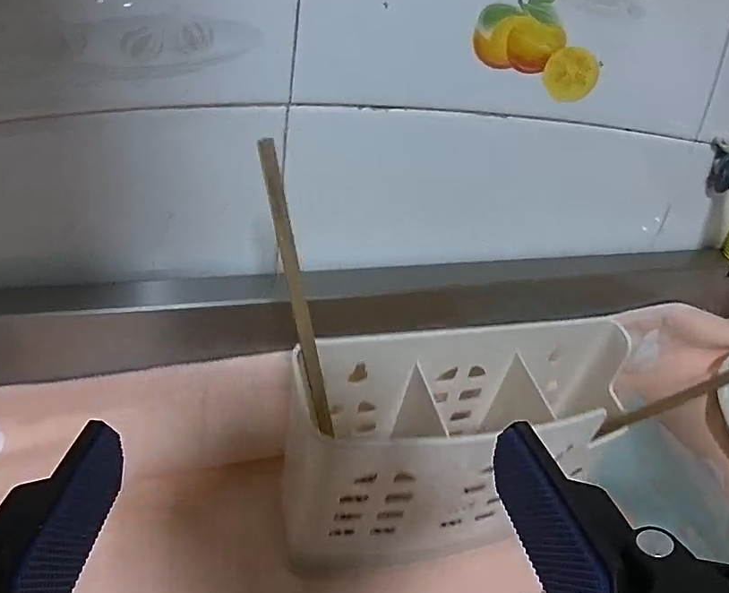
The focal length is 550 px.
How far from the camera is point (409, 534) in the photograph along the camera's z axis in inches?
11.27

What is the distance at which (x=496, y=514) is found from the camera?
299 mm

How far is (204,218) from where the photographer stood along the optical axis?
302 millimetres

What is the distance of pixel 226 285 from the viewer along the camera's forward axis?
1.063 ft

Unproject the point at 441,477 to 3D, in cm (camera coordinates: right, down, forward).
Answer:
(3.7, 8.5, 24.7)

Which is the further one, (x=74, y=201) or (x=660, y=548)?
(x=74, y=201)

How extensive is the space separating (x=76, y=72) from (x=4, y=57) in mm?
39

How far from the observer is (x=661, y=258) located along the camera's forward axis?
1.448 ft

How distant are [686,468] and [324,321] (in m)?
0.34

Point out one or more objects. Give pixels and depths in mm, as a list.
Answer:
- steel ledge [124,304]: 295 mm
- cream slotted utensil caddy [447,447]: 228 mm

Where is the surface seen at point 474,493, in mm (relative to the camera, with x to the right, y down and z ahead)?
(58, 101, 268)

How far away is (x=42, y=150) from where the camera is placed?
0.24 metres

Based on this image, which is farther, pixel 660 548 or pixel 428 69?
pixel 428 69

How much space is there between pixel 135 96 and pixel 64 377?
7.09 inches

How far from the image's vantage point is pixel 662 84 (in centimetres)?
33.5

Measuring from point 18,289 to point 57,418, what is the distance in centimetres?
8.8

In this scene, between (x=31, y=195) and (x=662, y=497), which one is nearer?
(x=31, y=195)

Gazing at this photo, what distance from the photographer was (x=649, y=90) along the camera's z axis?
1.104 feet
